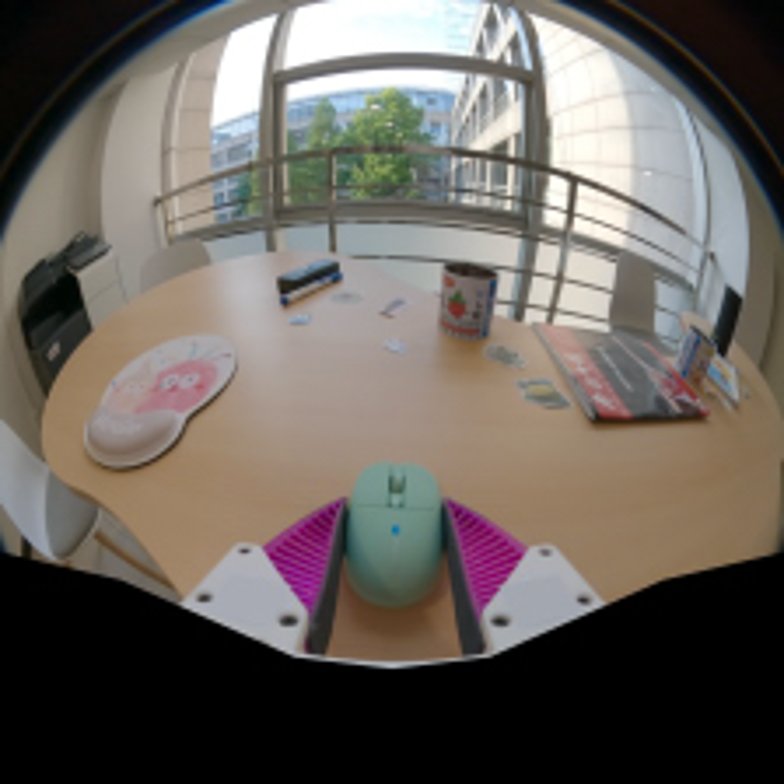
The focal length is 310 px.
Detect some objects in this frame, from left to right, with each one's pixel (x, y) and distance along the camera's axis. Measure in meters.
1. pink mouse pad: [152, 400], 0.273 m
2. white chair: [190, 253], 1.000 m
3. small paper sticker: [393, 306], 0.457 m
4. strawberry print mug: [467, 292], 0.344 m
5. small paper sticker: [502, 355], 0.355 m
6. small paper sticker: [544, 393], 0.300 m
7. red and black magazine: [617, 372], 0.327 m
8. white chair: [635, 281], 1.039 m

